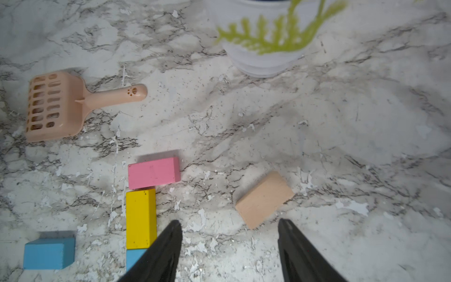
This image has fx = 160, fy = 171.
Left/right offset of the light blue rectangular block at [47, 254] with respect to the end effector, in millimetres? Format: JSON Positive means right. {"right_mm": -223}
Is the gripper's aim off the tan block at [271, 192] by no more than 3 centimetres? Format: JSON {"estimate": false}
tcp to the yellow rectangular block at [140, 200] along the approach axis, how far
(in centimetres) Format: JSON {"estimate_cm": 7.5}
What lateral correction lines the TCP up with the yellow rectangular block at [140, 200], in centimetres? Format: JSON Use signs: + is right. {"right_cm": -10.4}
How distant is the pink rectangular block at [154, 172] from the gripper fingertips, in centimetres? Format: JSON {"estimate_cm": 13.0}
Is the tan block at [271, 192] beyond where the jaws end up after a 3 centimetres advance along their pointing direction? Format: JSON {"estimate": true}
